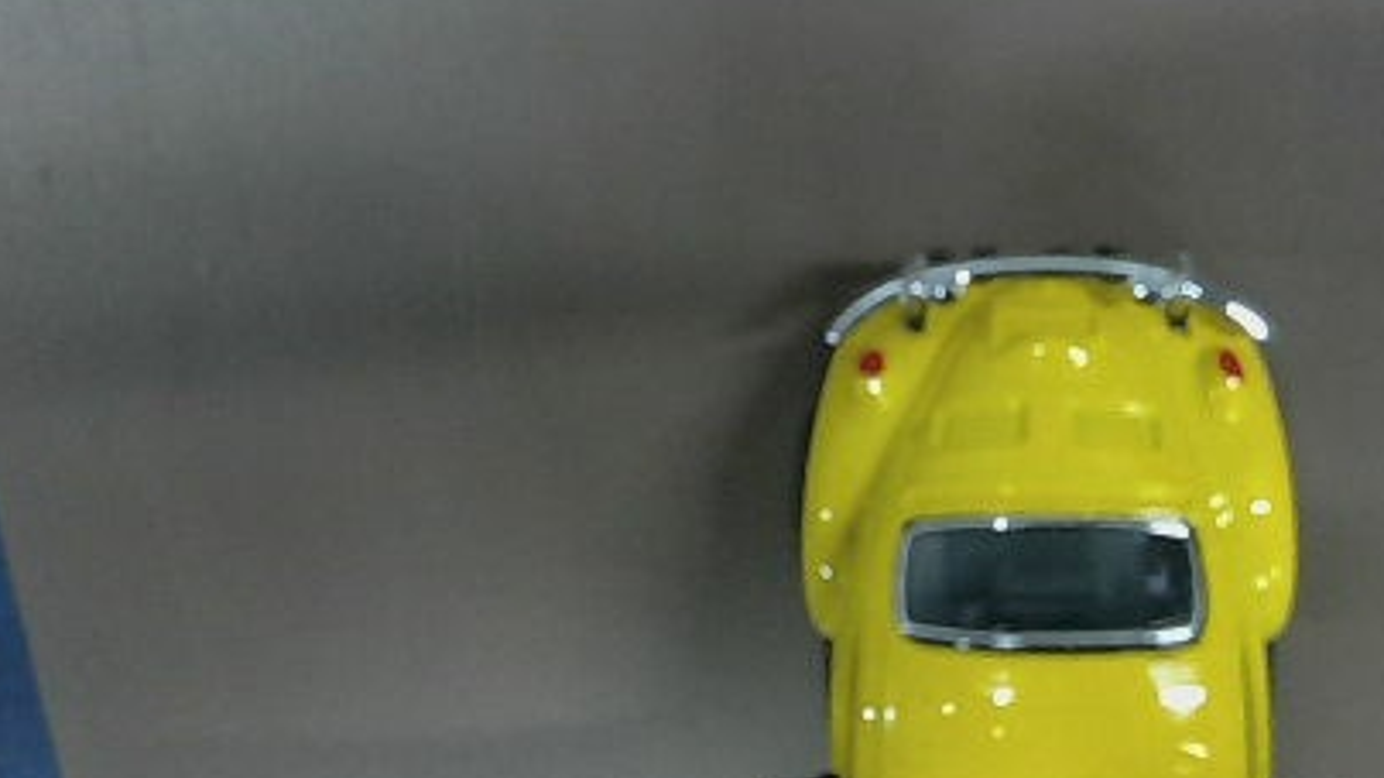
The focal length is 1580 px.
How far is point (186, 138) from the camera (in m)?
0.164
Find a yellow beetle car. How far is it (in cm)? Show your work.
Position in the image: (1046, 512)
Endpoints: (830, 694), (1269, 694)
Apparent size = 1269 - 830 = 439 px
True size ≈ 3.9 cm
Depth = focal length * true size / apparent size = 1580 * 3.9 / 439 = 14.0 cm
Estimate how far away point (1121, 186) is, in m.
0.159
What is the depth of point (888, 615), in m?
0.138
